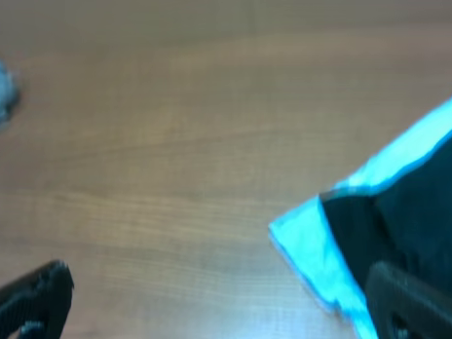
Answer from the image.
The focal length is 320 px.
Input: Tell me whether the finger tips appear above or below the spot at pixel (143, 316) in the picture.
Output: The finger tips appear above the spot at pixel (143, 316) in the picture.
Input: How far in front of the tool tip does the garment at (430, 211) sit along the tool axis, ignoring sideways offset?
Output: 202 millimetres forward.
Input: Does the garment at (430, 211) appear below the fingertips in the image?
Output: No.
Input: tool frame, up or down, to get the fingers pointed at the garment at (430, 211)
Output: Move the gripper down.
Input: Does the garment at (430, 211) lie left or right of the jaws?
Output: Right for the garment at (430, 211).
